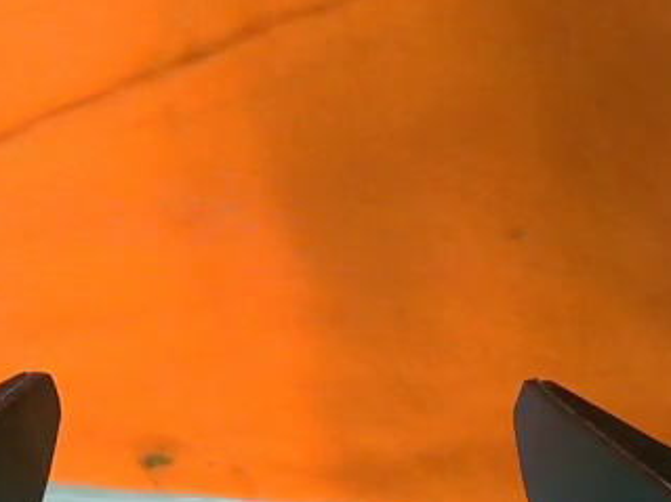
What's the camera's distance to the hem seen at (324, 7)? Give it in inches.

7.3 inches

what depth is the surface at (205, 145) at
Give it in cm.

21.4 centimetres

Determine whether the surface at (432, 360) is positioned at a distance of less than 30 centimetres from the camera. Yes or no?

yes

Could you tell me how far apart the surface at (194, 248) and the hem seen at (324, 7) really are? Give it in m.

0.077 metres

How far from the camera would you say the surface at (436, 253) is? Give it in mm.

190 millimetres

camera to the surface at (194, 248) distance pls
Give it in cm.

22.8 centimetres

